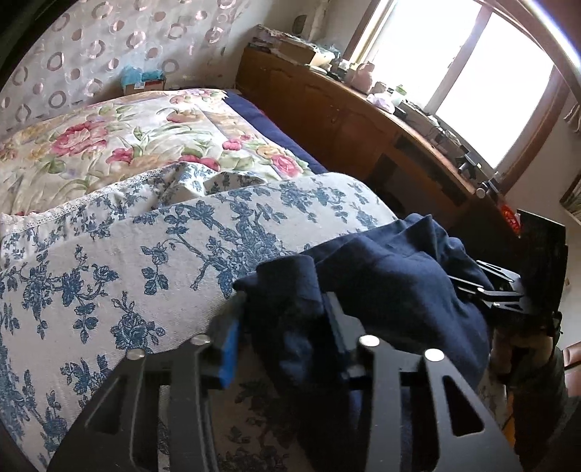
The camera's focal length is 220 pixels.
Measured in 3D, the distance from the spot at pixel (328, 119) to the spot at pixel (269, 437) is 142 centimetres.
The spot at pixel (443, 108) has a depth from the camera of 102 centimetres.
The distance between the lens and the spot at pixel (317, 237) is 19 centimetres.
